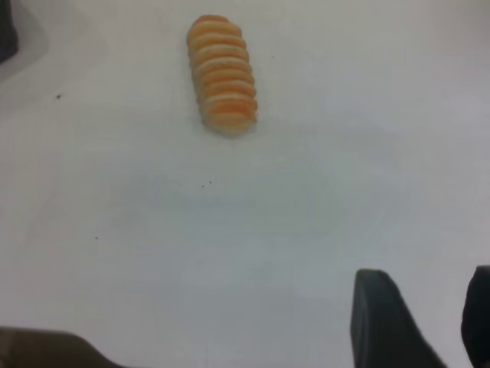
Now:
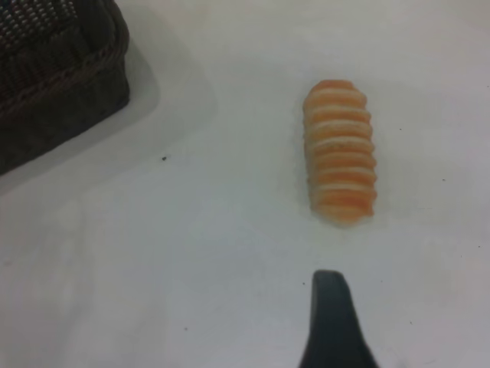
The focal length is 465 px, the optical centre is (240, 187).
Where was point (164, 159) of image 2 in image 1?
[58, 97]
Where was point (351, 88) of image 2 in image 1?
[227, 21]
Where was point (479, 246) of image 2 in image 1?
[343, 140]
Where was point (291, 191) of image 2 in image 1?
[184, 113]
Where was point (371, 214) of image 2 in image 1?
[255, 121]
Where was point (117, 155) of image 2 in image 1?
[10, 97]
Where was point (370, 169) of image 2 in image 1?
[250, 84]
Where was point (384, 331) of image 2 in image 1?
[274, 214]
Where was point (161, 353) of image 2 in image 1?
[75, 263]
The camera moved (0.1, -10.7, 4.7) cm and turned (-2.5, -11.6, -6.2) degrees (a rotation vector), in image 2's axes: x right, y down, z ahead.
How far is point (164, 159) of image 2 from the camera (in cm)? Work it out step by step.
Same point in image 1: (58, 97)
Lens distortion: small
Without the rotation = (58, 97) rotated by (2.5, 11.6, 6.2) degrees = (170, 68)
Shift in y = 68 − 159 = -91 px
Pixels from centre = 68 − 187 = -119 px
Depth = (focal length × move down − pixels from centre × move ahead) / shift = (465 × (-10.7) − (-119) × 4.7) / (-91) = (-4975.5 − (-559.3)) / (-91) = -4416.2 / (-91) = 48.5 cm
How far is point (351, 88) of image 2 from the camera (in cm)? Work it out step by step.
Same point in image 1: (227, 21)
Lens distortion: small
Without the rotation = (227, 21) rotated by (2.5, 11.6, 6.2) degrees = (342, -1)
Shift in y = -1 − 88 = -89 px
Pixels from centre = -1 − 187 = -188 px
Depth = (focal length × move down − pixels from centre × move ahead) / shift = (465 × (-10.7) − (-188) × 4.7) / (-89) = (-4975.5 − (-883.6)) / (-89) = -4091.9 / (-89) = 46.0 cm
